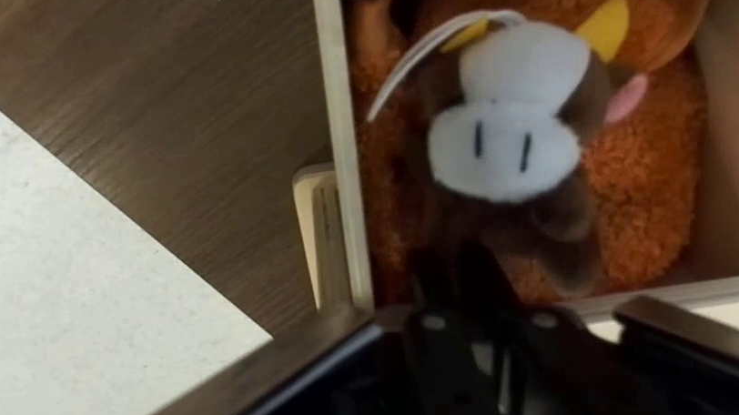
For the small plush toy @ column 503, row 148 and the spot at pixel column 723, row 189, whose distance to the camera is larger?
spot at pixel column 723, row 189

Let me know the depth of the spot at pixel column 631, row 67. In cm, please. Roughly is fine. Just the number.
19

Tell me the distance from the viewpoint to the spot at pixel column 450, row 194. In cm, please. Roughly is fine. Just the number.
17

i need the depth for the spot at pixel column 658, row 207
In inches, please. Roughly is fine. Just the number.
8

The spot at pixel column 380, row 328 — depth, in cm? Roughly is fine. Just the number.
13

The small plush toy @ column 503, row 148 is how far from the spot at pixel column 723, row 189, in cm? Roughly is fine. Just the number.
8

